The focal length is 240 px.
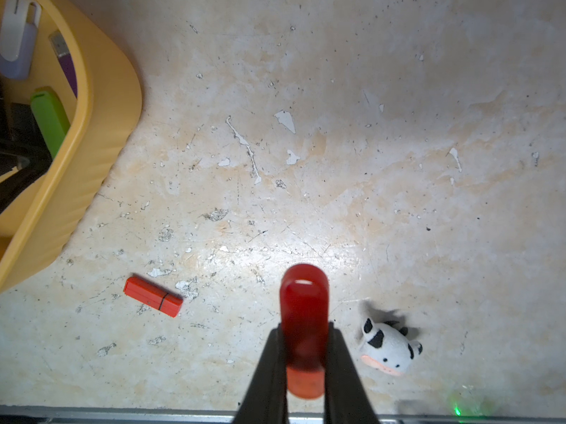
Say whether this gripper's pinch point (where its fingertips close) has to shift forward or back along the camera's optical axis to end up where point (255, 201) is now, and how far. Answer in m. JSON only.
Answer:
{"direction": "forward", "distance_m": 0.121}

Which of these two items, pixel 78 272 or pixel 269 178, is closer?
pixel 269 178

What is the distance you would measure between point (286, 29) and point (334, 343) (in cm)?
19.9

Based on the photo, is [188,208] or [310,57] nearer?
[310,57]

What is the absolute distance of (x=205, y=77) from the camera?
19.4 cm

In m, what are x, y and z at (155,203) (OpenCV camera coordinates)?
(-0.117, -0.007, 0.227)

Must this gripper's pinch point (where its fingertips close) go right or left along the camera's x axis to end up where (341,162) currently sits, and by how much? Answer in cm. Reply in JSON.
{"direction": "right", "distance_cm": 3.9}

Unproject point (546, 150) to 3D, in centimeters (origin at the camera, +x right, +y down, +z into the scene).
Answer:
(21.6, -4.7, 18.0)

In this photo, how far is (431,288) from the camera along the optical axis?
0.219m

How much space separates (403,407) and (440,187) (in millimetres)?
229

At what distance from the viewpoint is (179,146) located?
0.692 ft

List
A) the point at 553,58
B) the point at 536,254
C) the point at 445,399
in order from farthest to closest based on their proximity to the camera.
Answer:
the point at 445,399
the point at 536,254
the point at 553,58

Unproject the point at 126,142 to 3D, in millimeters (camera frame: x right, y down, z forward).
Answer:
(-135, -57, 215)

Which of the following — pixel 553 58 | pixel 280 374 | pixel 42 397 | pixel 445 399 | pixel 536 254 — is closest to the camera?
pixel 280 374

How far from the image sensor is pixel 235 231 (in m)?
0.225

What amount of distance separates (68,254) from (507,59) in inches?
16.41

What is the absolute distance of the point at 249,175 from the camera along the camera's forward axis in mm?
210

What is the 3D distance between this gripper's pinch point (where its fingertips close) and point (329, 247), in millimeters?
130

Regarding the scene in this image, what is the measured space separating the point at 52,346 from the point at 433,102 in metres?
0.445

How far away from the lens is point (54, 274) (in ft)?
0.846

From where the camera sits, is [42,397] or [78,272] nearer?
[78,272]

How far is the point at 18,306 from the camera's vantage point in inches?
10.74

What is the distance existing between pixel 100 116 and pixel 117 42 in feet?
0.260

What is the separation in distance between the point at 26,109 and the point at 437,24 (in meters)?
0.334

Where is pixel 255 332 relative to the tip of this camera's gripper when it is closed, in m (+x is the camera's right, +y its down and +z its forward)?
(-0.039, 0.067, 0.157)

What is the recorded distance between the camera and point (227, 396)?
27.7cm

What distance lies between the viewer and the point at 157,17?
0.615 ft
